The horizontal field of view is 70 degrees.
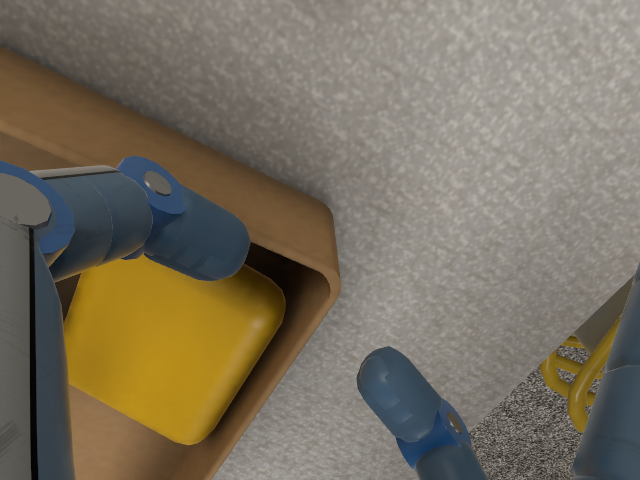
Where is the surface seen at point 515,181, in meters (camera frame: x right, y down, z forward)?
(0.077, -0.023, 0.179)

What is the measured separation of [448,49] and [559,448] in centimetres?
165.0

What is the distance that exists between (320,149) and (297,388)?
0.417ft

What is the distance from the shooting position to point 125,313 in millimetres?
165

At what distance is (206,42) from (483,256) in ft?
0.452

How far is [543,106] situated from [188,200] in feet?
0.438

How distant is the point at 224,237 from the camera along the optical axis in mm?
104

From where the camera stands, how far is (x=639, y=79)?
0.161m

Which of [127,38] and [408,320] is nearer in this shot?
[127,38]

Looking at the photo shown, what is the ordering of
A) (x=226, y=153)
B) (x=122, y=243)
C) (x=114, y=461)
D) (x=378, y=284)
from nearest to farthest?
(x=122, y=243) < (x=226, y=153) < (x=378, y=284) < (x=114, y=461)

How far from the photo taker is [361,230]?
18.8cm

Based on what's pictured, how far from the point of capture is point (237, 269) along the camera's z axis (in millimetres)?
111

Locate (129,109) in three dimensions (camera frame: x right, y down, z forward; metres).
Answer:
(-0.065, -0.045, 0.155)

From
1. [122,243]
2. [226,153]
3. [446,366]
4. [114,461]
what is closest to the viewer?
[122,243]

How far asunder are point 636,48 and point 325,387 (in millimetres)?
192

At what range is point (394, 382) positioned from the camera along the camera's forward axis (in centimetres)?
12.9

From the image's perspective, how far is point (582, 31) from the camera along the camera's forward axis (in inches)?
6.00

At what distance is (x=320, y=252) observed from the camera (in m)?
0.142

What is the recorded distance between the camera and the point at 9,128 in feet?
0.373

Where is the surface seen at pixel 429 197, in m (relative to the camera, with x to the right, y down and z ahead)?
(0.044, -0.017, 0.181)

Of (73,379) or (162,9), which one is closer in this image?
(162,9)

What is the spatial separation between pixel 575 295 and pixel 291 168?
0.142m
